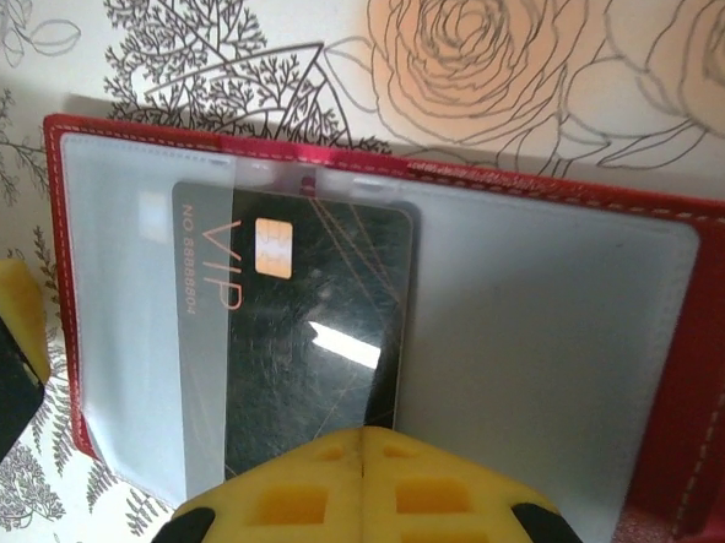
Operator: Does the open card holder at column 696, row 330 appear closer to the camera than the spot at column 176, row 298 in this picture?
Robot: Yep.
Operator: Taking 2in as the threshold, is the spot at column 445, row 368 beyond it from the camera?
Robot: Yep.
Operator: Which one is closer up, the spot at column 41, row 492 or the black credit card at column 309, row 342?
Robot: The black credit card at column 309, row 342.
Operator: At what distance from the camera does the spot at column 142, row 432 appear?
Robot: 13.6cm.
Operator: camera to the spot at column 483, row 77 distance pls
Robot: 8.0cm.
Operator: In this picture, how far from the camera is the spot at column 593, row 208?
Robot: 7.4cm.
